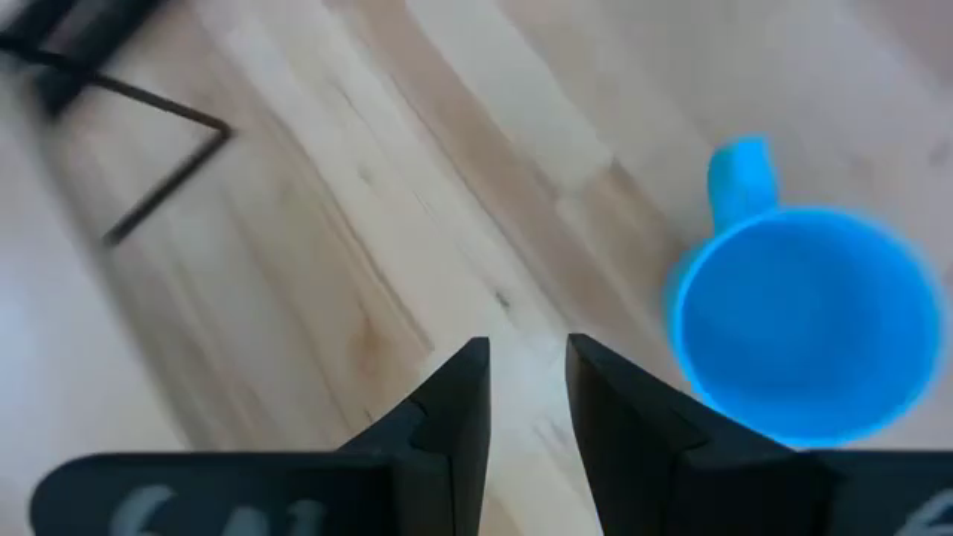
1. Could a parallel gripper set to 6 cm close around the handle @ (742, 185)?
Yes
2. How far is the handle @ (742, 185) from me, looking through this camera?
The image puts the handle @ (742, 185) at a depth of 18.5 cm.
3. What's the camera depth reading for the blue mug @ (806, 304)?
The estimated depth of the blue mug @ (806, 304) from the camera is 24.3 cm.
